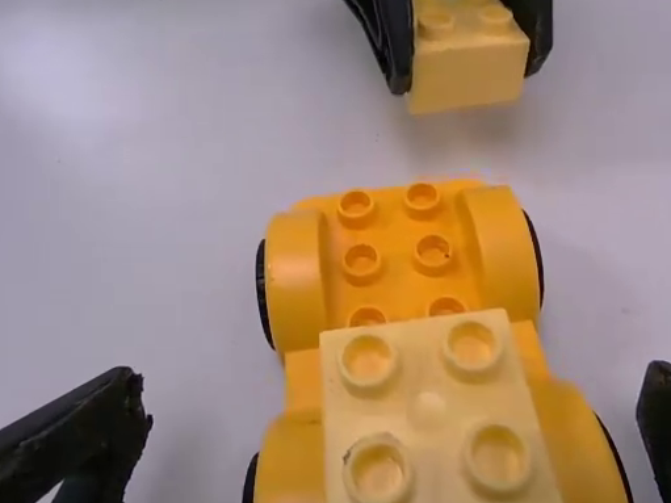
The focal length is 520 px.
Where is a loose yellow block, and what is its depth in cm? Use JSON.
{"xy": [466, 75], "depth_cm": 13.8}
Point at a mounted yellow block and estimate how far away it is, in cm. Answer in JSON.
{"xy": [424, 405], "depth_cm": 7.6}
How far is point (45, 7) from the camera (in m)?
0.252
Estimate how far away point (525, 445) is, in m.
0.070
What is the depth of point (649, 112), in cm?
17.4
